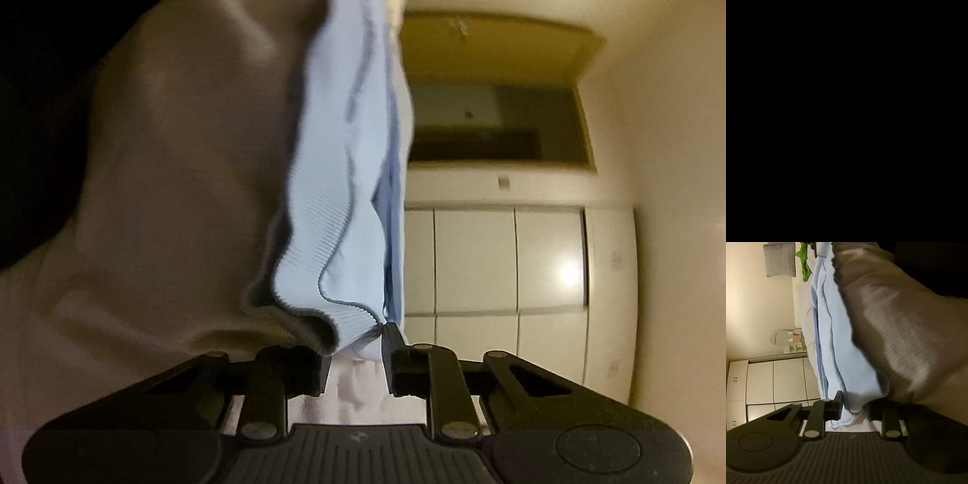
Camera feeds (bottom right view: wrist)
Operator: camera to the point at <782, 311> distance pls
In metres, please.
Robot: 1.73 meters.
Operator: Give me the range from the camera to the point at <810, 381>. In metres, please.
Robot: 2.09 meters.
Operator: Measured from the camera, is the round table at <784, 338> farther than the grey pillow at <780, 259>? (Y/N)
Robot: Y.
Operator: Give the depth of the green cloth at <804, 266> relative to the camera. In metres, please.
Robot: 0.89 meters.
Operator: How far from the camera would you say the point at <778, 433> is (metres)?
Robot: 0.06 meters.
Operator: Camera-to-point at <782, 363> range (metres)?
Robot: 2.16 meters.
